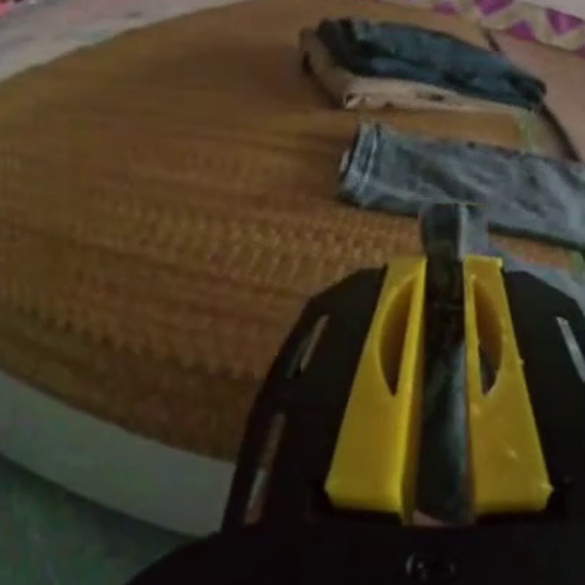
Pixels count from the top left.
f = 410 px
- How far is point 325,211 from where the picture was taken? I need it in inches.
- That's 14.7 inches.
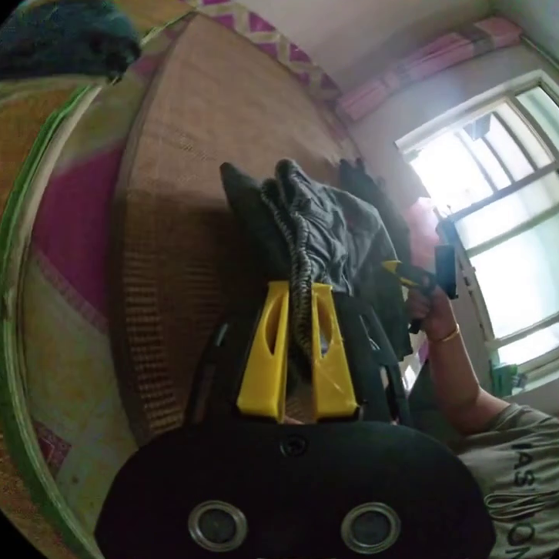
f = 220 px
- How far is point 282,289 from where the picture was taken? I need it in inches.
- That's 4.5 inches.
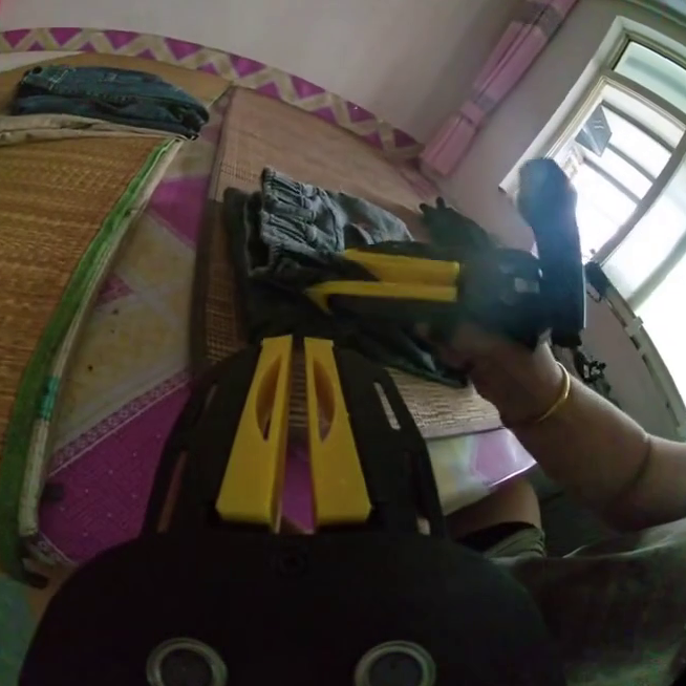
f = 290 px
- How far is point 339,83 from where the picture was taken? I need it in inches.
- That's 55.9 inches.
